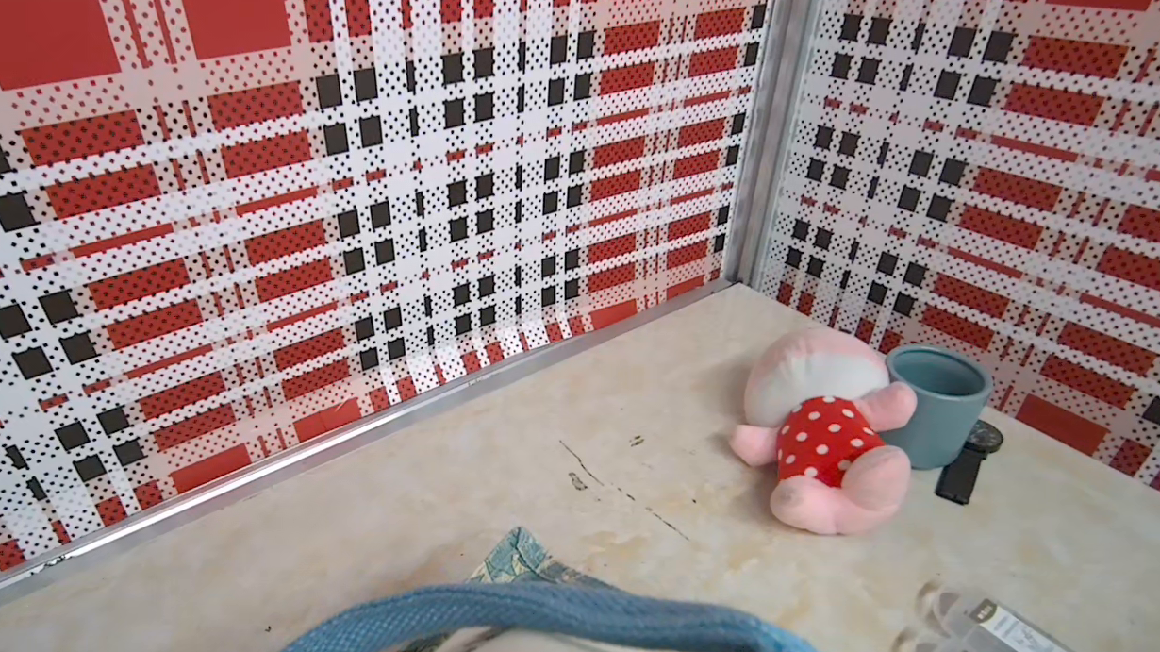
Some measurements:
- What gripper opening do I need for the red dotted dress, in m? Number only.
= 0.07
